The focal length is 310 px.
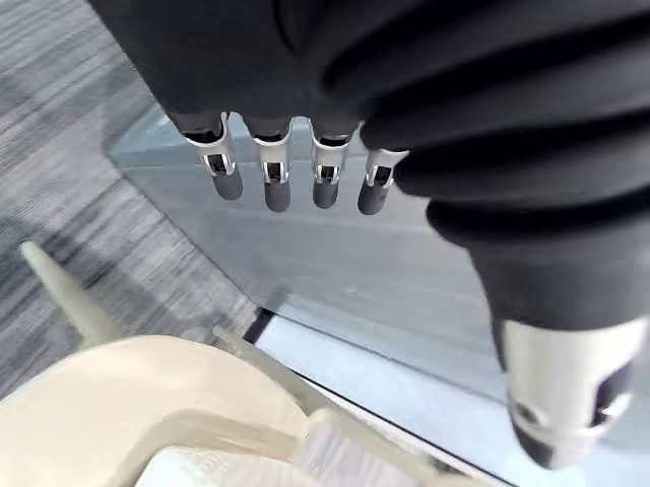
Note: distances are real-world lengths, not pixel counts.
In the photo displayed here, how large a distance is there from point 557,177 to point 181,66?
0.244ft

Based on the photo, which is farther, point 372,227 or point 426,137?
point 372,227

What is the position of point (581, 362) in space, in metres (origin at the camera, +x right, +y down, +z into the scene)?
(0.060, 0.026, 0.074)

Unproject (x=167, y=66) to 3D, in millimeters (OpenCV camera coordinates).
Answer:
(-35, -40, 66)

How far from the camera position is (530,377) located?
0.09 metres

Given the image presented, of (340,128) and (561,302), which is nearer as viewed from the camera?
(561,302)

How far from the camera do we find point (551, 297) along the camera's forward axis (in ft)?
0.20

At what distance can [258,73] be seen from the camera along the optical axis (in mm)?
65

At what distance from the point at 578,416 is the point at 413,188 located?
82 mm

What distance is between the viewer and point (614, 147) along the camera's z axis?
0.133 ft

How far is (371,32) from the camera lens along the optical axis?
48 millimetres

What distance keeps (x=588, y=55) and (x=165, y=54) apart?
0.236ft

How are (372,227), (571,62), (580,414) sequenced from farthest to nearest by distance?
(372,227)
(580,414)
(571,62)

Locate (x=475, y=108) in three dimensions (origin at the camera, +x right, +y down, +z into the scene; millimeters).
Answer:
(22, -22, 48)

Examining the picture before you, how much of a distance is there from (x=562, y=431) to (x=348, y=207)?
0.855 feet

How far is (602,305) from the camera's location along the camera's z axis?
0.06 m

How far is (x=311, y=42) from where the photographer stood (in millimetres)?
54

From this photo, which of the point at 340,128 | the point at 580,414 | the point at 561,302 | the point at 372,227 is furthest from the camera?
the point at 372,227

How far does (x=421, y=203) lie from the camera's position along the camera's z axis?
0.891ft

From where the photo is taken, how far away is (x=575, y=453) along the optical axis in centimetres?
9.7

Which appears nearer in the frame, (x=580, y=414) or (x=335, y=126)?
(x=580, y=414)

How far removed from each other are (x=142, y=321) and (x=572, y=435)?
715mm
